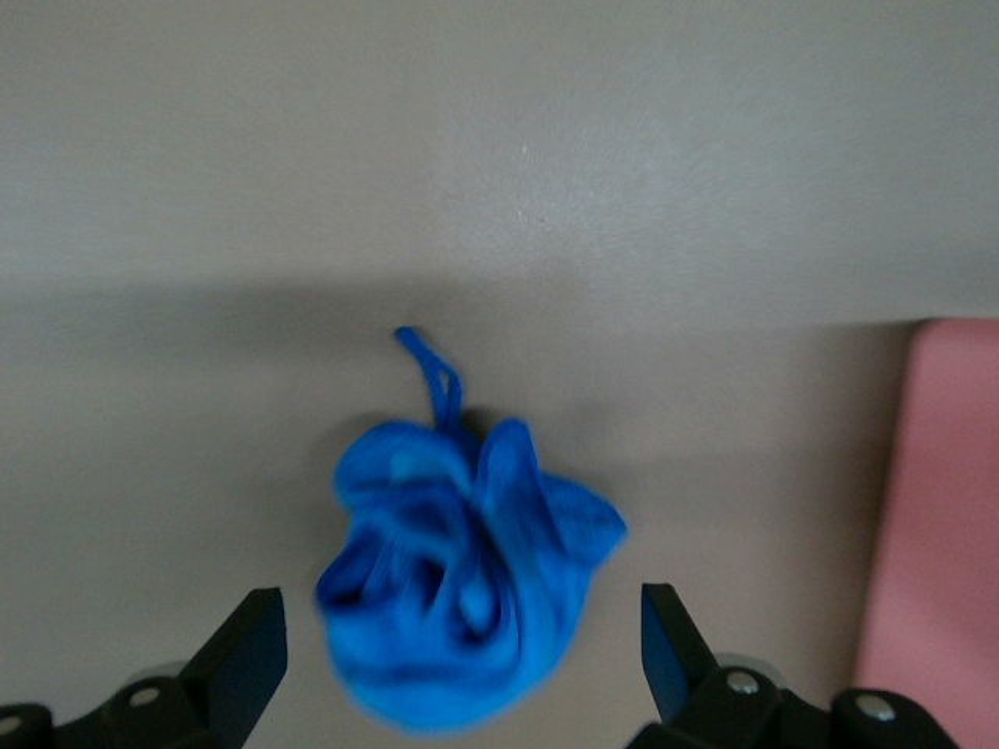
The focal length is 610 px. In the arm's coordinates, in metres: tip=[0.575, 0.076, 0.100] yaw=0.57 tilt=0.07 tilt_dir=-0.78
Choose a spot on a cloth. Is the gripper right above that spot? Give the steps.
Cloth: at (453, 593)
Spot straight below the gripper: (468, 519)
Error right in the picture ≈ -0.006 m
Error up in the picture ≈ -0.028 m
Picture right, in the arm's axes = (cos(yaw), sin(yaw)) = (cos(0.57), sin(0.57)) = (0.842, 0.540)
Picture up, in the arm's axes = (-sin(yaw), cos(yaw)) = (-0.540, 0.842)
Move = error right × picture right + error up × picture up = -0.006 × (0.842, 0.540) + (-0.028) × (-0.540, 0.842) = (0.010, -0.027) m
Goal = tip + move = (0.575, 0.076) + (0.010, -0.027) = (0.585, 0.049) m
Distance to move = √(0.010² + (-0.027)²) = 0.029 m
Lined up (within 0.02 m)? 0.029 ≥ 0.02, so no
